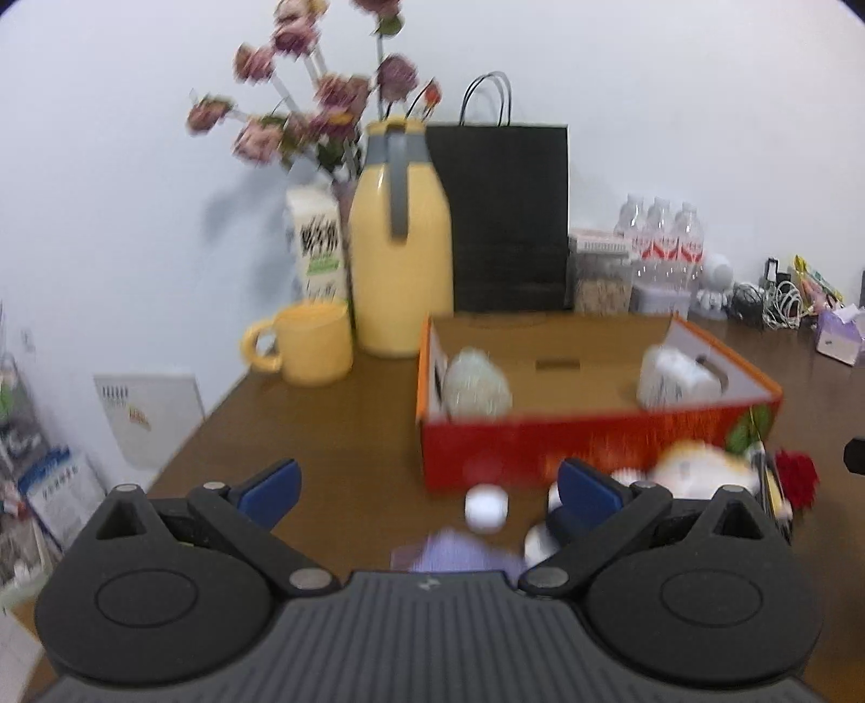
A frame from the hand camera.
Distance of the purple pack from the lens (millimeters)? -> ~235 mm.
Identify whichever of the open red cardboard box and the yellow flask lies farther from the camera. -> The yellow flask.
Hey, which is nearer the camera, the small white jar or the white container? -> The small white jar.
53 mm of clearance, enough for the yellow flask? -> Nope.
